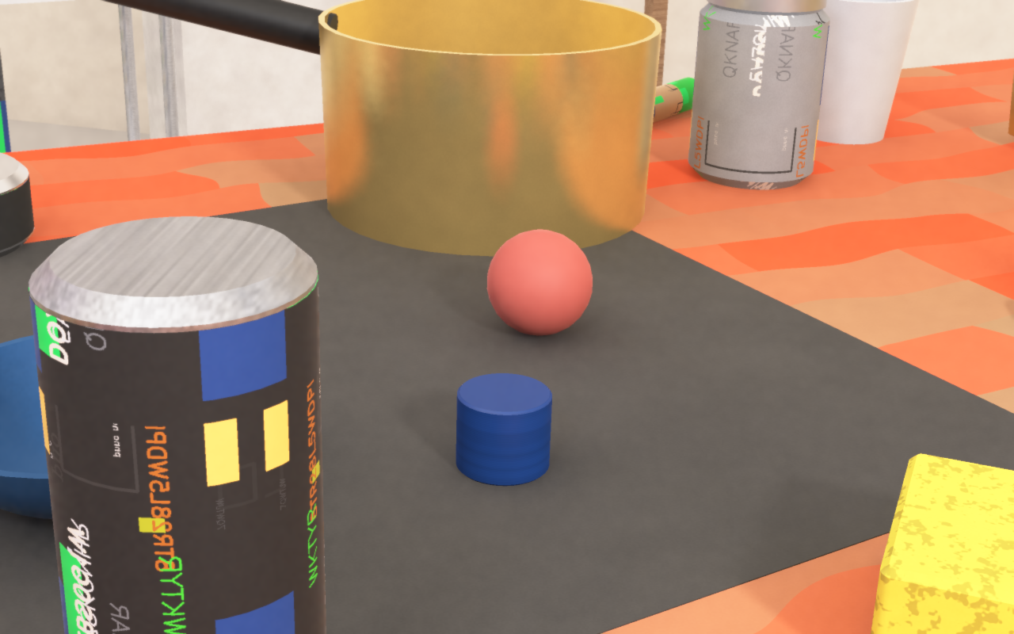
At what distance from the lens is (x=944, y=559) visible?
0.36 m

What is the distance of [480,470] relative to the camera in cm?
46.4

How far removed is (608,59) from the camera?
0.65 meters

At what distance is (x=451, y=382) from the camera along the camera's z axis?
538 mm

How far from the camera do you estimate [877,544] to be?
43.8 cm

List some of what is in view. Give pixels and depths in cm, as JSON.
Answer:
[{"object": "ball", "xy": [539, 282], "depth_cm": 55.7}, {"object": "cylinder", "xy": [503, 429], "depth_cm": 45.6}]

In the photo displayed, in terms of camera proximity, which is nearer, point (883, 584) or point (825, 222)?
point (883, 584)

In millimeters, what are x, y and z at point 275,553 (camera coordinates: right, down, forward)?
(-44, 45, 272)

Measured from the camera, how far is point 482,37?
0.80 m

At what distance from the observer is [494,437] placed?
18.01 inches

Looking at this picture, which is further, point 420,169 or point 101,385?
point 420,169

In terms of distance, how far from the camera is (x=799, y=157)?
77.9 cm

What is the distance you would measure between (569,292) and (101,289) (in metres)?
0.33

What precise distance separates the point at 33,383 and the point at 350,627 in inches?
6.58

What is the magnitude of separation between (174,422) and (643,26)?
0.53 m

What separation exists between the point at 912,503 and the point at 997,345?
8.79 inches

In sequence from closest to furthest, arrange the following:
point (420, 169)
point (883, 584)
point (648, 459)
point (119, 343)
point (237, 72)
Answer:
point (119, 343), point (883, 584), point (648, 459), point (420, 169), point (237, 72)

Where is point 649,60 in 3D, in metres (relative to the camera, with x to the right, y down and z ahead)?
(0.068, -0.122, 0.682)
